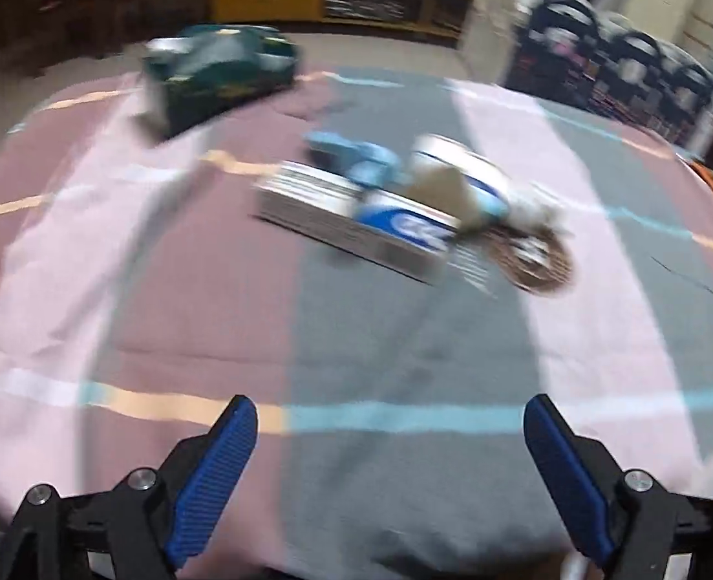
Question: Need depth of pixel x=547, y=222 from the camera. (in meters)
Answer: 0.292 m

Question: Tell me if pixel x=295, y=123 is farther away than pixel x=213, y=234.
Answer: yep

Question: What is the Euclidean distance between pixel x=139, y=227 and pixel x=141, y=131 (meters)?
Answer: 0.168 m

